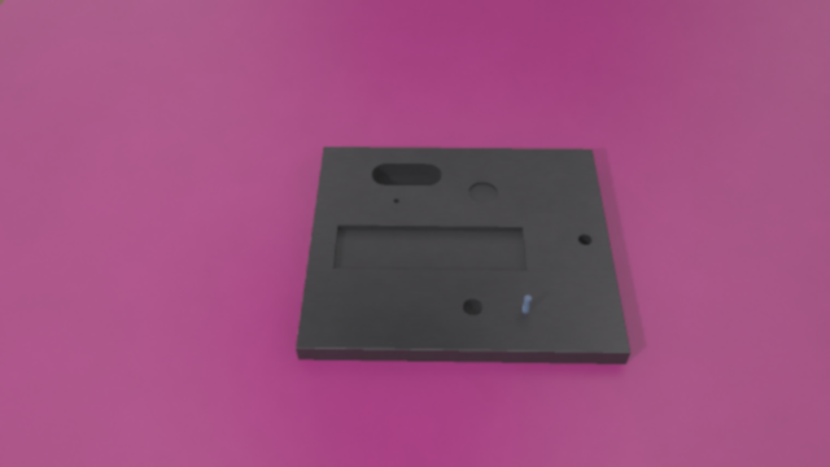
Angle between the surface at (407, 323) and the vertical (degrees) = 90 degrees
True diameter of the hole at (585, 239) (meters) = 0.01 metres
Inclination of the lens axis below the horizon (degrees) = 50 degrees
